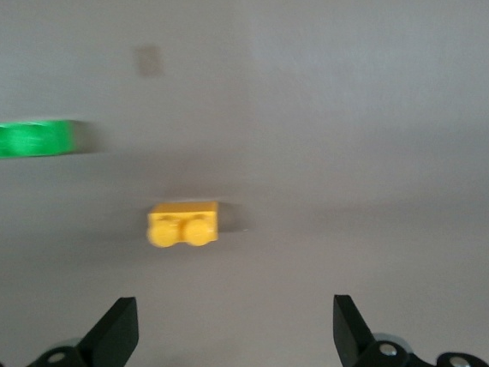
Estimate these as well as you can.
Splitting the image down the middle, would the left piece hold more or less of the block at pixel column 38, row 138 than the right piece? More.
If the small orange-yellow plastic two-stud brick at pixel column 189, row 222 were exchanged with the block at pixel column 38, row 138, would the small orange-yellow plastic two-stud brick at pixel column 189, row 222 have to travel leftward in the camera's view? Yes.
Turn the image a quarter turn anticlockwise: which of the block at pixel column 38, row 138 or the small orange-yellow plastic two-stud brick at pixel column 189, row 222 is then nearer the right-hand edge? The small orange-yellow plastic two-stud brick.
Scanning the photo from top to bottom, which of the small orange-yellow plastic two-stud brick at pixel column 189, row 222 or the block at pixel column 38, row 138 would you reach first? The block.
